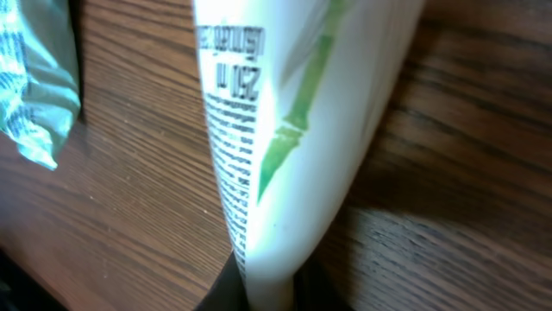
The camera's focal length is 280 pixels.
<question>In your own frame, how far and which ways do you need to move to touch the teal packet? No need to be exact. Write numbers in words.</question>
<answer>left five inches, up two inches, forward three inches</answer>
